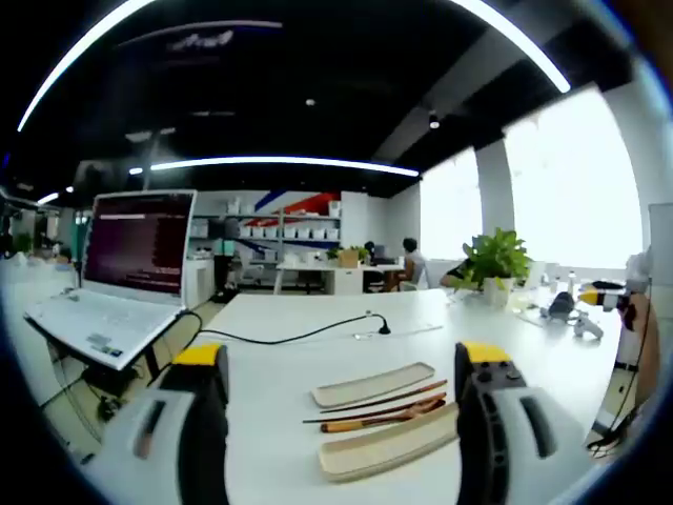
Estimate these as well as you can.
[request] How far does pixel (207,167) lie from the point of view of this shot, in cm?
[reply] 383.0 centimetres, roughly.
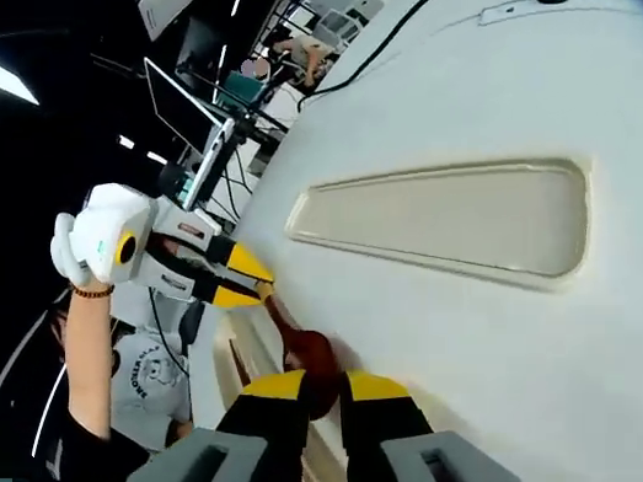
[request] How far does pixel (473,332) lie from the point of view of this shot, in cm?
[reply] 8.1 centimetres, roughly.
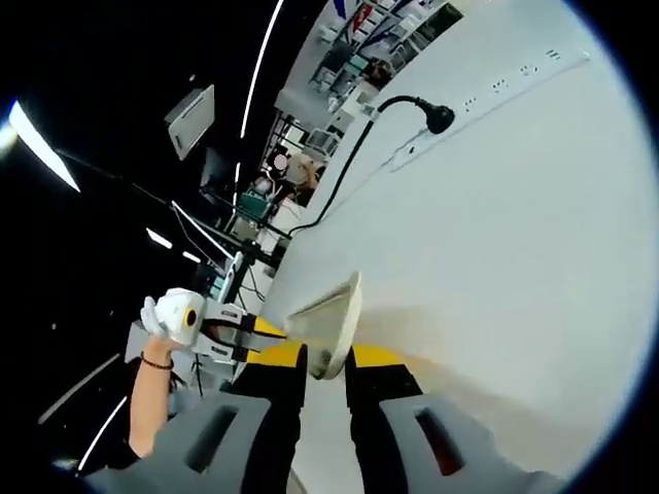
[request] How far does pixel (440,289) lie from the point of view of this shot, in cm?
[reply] 13.8 centimetres, roughly.
